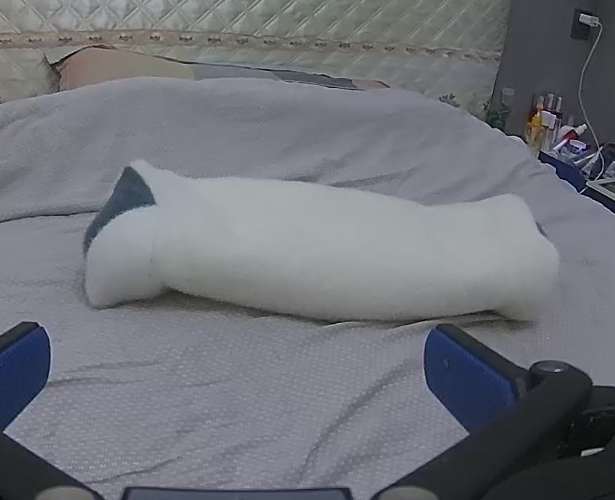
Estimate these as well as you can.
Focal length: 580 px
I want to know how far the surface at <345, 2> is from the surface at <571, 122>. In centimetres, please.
Estimated: 87.1 cm.
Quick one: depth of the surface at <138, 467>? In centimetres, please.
Around 37.4 cm.
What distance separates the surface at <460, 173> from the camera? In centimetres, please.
Looks like 96.4 cm.
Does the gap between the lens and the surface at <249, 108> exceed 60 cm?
yes
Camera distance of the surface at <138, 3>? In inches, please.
Approximately 40.0 in.
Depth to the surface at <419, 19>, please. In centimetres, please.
Estimated at 127.6 cm.
